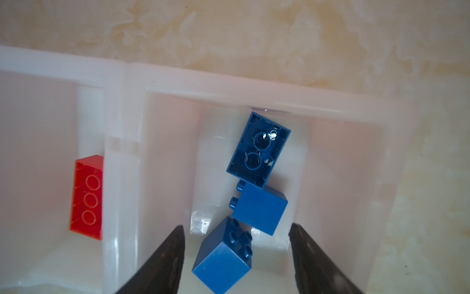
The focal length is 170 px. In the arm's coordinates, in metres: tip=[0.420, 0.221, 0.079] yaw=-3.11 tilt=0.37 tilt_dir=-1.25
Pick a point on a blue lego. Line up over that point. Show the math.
Blue lego: at (263, 139)
Where the gripper would land: (240, 198)
Offset right in the picture ~ 0.018 m
Offset up in the picture ~ 0.047 m
Picture right, in the arm's axes = (cos(yaw), sin(yaw)) = (cos(-3.11), sin(-3.11)) = (-1.000, -0.032)
Picture up, in the arm's axes = (-sin(yaw), cos(yaw)) = (0.032, -1.000)
Move = offset right * picture right + offset up * picture up = 0.018 * (-1.000, -0.032) + 0.047 * (0.032, -1.000) = (-0.016, -0.048) m
Goal = tip + move = (0.420, 0.221) + (-0.016, -0.048) = (0.404, 0.173) m
Length of the move = sqrt((-0.016)**2 + (-0.048)**2) = 0.051 m
Lined up before moving (within 0.02 m)? 0.051 >= 0.02, so no
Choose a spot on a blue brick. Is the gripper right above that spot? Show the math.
Blue brick: at (260, 205)
Where the gripper would land: (240, 198)
Offset right in the picture ~ 0.016 m
Offset up in the picture ~ -0.006 m
Picture right, in the arm's axes = (cos(yaw), sin(yaw)) = (cos(-3.11), sin(-3.11)) = (-1.000, -0.032)
Picture up, in the arm's axes = (-sin(yaw), cos(yaw)) = (0.032, -1.000)
Move = offset right * picture right + offset up * picture up = 0.016 * (-1.000, -0.032) + (-0.006) * (0.032, -1.000) = (-0.016, 0.005) m
Goal = tip + move = (0.420, 0.221) + (-0.016, 0.005) = (0.404, 0.226) m
Length of the move = sqrt((-0.016)**2 + 0.005**2) = 0.017 m
Lined up (within 0.02 m)? 0.017 < 0.02, so yes
